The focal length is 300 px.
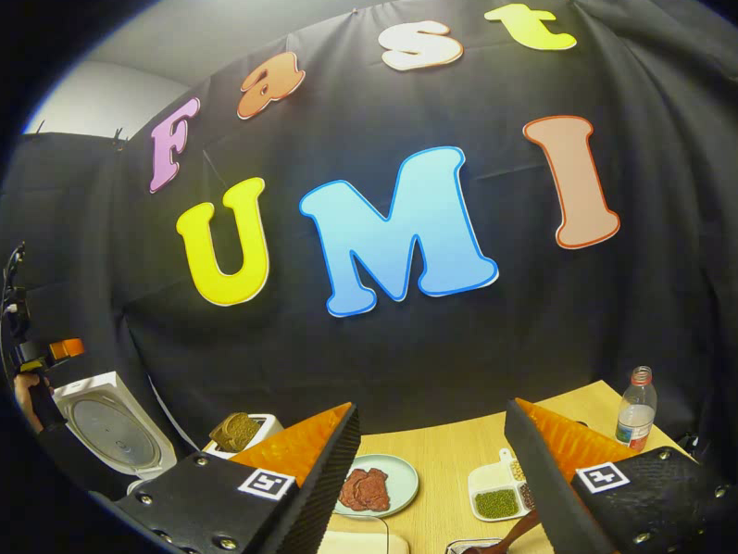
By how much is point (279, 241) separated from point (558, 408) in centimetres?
70.7

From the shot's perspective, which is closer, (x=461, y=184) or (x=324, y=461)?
(x=324, y=461)

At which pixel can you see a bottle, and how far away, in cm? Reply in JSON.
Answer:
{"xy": [637, 409], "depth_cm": 22.9}

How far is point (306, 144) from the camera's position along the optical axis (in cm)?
57.3

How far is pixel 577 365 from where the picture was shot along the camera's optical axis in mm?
475

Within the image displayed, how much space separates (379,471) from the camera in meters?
0.470

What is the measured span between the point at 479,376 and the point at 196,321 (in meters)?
0.701

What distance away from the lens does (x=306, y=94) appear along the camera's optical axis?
565 millimetres

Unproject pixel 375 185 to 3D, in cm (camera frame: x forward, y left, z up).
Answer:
(54.0, -0.7, 19.5)

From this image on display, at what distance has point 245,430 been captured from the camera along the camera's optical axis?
0.485 meters

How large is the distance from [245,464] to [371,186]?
53.7 cm

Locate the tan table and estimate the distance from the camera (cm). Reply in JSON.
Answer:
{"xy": [444, 462], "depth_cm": 45.1}

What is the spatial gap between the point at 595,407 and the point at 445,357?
340 mm

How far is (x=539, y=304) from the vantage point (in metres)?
0.480

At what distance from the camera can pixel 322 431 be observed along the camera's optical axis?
0.112 metres

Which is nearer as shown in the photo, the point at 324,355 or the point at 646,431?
the point at 646,431

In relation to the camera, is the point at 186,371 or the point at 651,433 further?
the point at 186,371

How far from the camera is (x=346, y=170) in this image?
1.818 ft

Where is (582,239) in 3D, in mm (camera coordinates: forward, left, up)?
(435, -384, 82)
